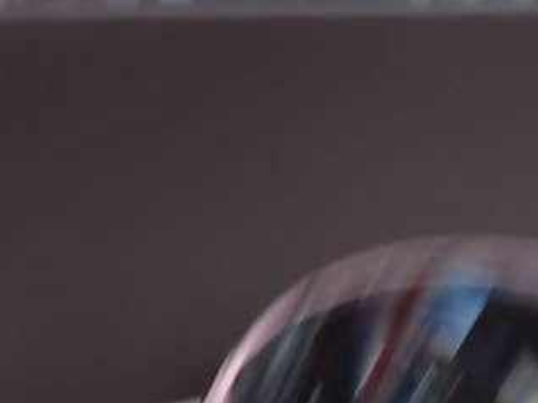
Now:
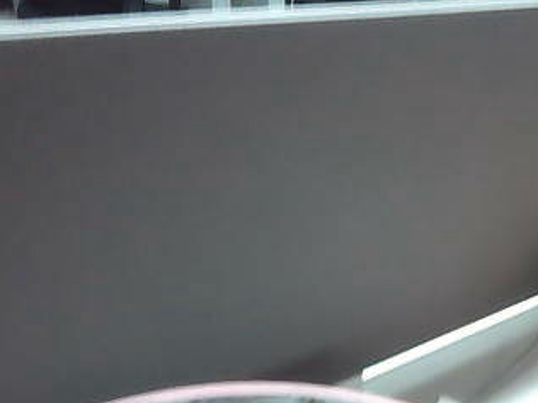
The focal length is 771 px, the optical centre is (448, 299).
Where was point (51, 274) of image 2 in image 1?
[374, 190]
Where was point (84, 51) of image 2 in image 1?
[425, 25]
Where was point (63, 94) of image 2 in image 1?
[406, 56]
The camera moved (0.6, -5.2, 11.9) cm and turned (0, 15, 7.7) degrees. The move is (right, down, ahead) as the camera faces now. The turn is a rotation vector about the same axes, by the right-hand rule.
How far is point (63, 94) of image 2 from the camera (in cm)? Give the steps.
Match in image 1: (406, 56)
Lens distortion: small
Corrected for the turn = (406, 56) rotated by (0, -15, -7.7) degrees = (161, 65)
Disparity in x = 161 - 63 = 98 px
Pixels from centre = 161 - 448 = -287 px
Depth = (focal length * move right - pixels from centre * move ahead) / disparity = (771 * 0.6 - (-287) * 11.9) / 98 = (462.6 - (-3415.3)) / 98 = 3877.9 / 98 = 39.6 cm
